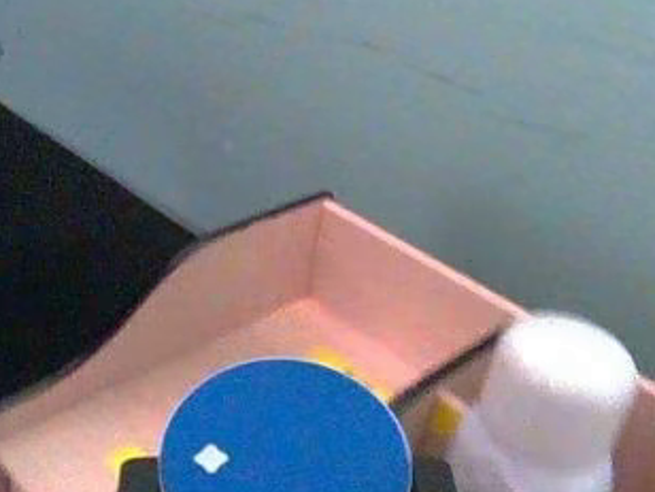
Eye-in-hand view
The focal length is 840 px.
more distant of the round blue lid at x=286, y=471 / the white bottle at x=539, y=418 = white bottle
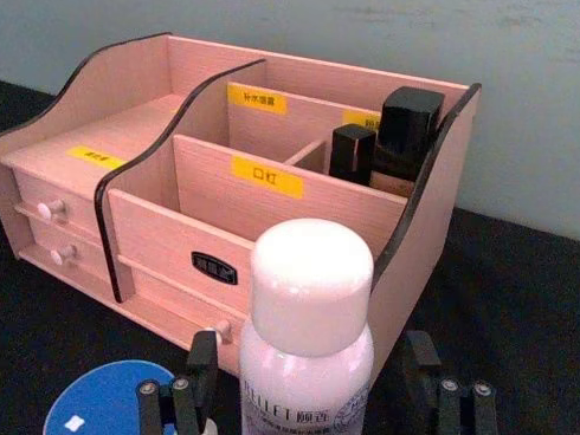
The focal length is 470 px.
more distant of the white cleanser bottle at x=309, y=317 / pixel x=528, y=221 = pixel x=528, y=221
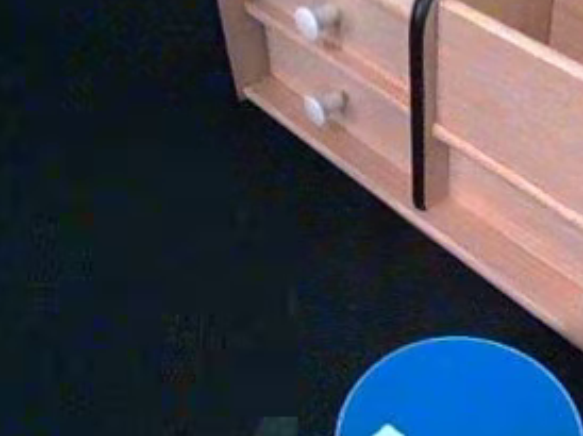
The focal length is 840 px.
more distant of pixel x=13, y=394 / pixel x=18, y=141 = pixel x=18, y=141
